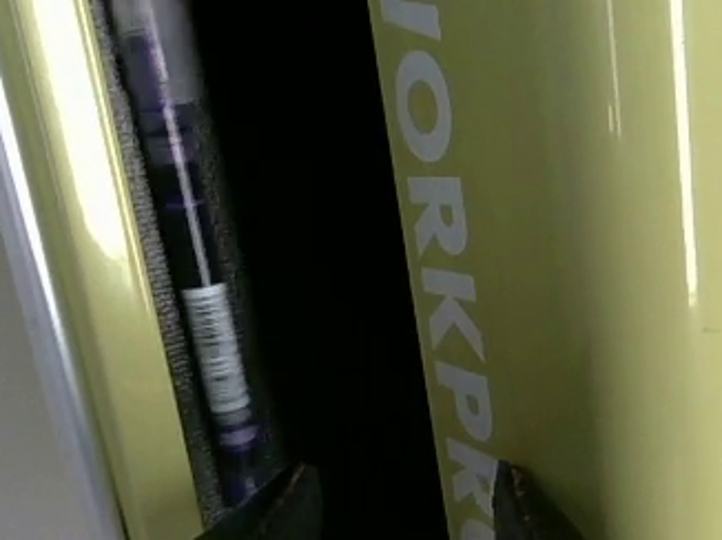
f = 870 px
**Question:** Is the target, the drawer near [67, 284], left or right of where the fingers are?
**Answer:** Looks like left.

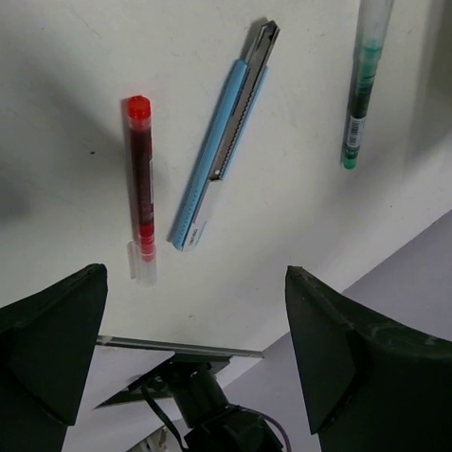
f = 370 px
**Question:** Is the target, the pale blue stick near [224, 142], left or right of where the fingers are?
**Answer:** Looks like right.

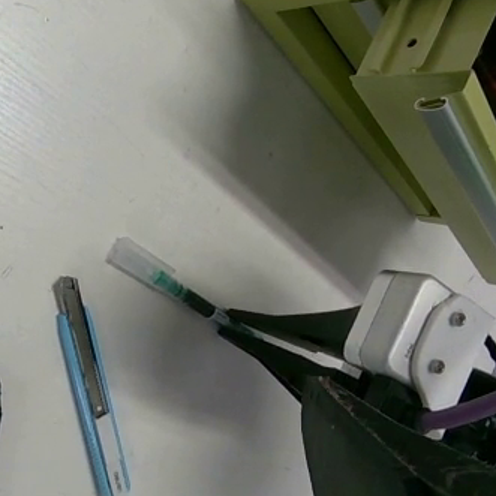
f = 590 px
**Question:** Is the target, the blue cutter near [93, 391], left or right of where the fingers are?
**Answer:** Looks like left.

